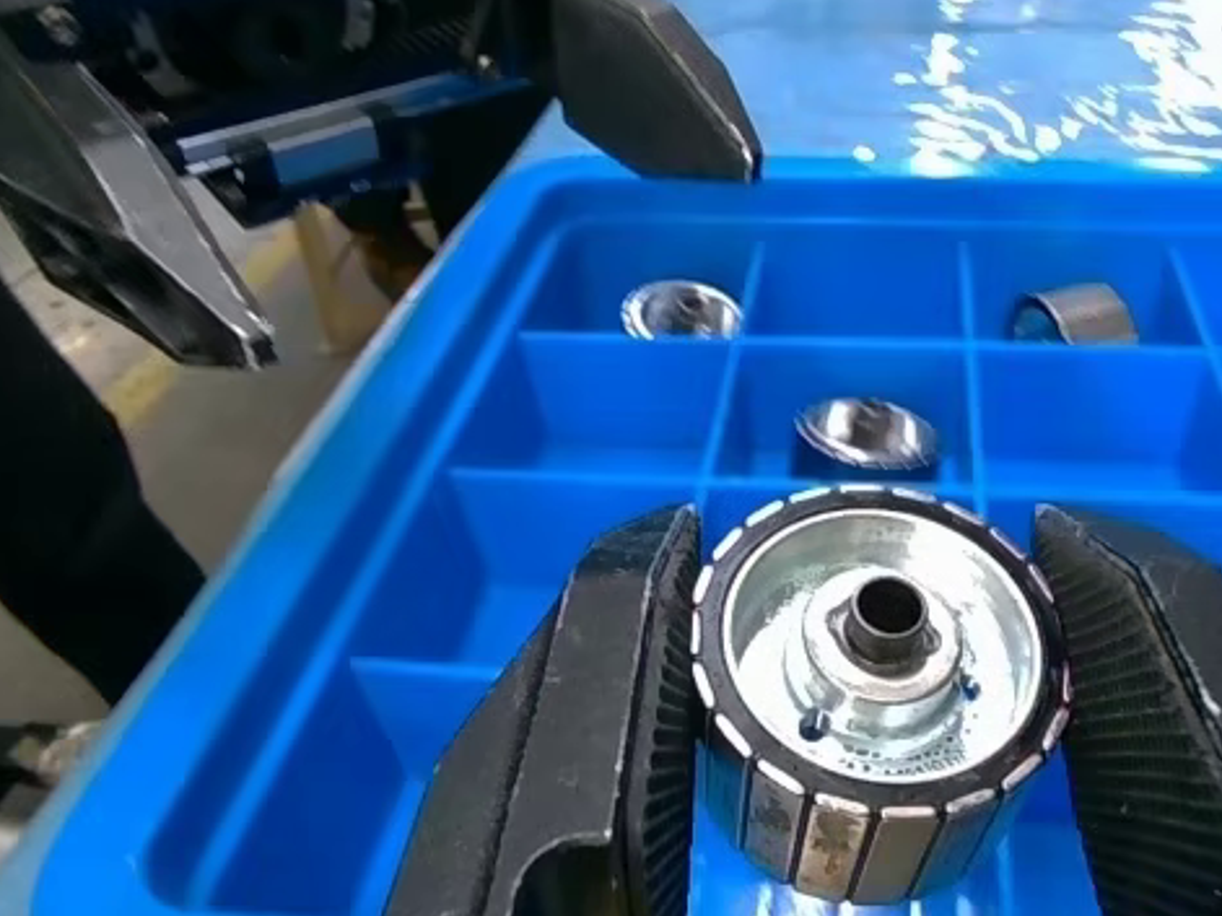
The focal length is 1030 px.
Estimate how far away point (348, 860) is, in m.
0.17
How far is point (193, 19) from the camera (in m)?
0.15
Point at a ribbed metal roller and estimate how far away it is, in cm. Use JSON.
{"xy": [883, 688], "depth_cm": 8.2}
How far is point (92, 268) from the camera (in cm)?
13.2
